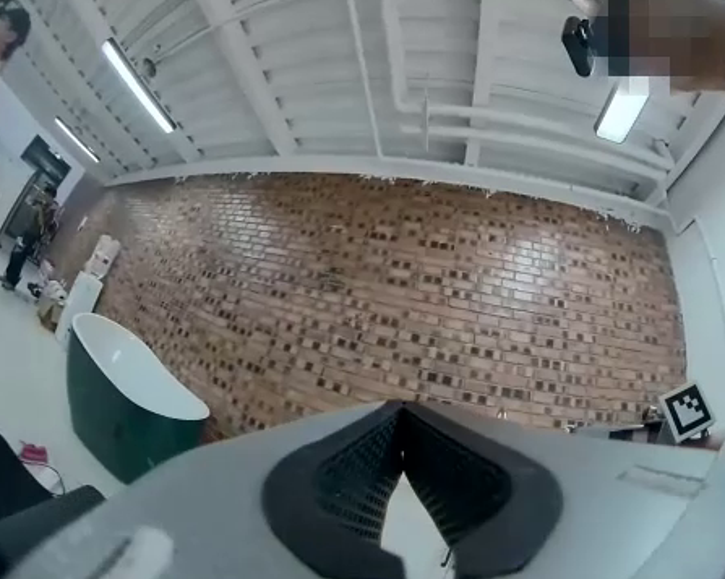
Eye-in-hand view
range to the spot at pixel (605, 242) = 117 cm
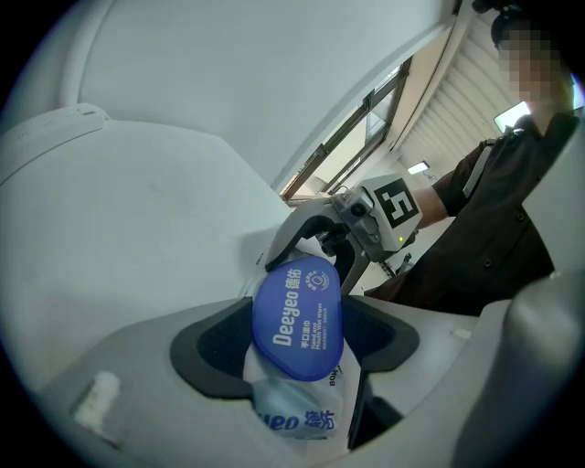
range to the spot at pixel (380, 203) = 14 cm
